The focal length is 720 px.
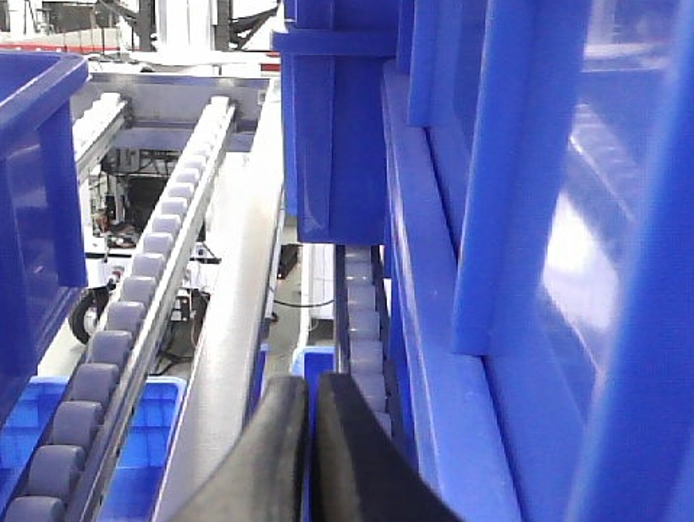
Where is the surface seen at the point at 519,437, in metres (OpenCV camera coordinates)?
(0.041, 0.042, 0.176)

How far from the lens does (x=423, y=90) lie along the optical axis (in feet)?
1.212

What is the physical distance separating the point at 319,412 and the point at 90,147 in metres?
0.794

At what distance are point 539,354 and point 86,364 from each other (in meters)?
0.362

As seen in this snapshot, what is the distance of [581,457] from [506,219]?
0.073 meters

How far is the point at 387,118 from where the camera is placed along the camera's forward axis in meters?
0.410

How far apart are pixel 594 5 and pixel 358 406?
0.096 m

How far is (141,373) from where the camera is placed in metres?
0.475

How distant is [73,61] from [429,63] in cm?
24.1

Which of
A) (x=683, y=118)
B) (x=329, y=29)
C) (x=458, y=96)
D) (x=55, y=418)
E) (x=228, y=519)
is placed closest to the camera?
(x=228, y=519)

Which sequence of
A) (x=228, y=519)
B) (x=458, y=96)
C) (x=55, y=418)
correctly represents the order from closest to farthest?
(x=228, y=519), (x=458, y=96), (x=55, y=418)

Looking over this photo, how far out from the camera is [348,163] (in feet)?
1.825

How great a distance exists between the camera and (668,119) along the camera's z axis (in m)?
0.108

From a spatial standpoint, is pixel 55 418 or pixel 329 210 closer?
pixel 55 418

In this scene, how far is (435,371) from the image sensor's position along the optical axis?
7.89 inches

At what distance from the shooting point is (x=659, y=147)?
0.358 ft

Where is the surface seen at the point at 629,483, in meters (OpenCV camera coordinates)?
(0.050, 0.040, 0.132)

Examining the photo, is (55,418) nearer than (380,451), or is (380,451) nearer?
(380,451)

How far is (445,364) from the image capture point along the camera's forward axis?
0.666 feet

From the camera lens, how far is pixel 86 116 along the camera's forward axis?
0.903 m

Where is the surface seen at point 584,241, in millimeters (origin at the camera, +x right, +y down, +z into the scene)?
(47, -4, 145)

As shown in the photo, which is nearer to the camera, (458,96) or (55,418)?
(458,96)

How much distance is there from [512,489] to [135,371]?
35.2 cm
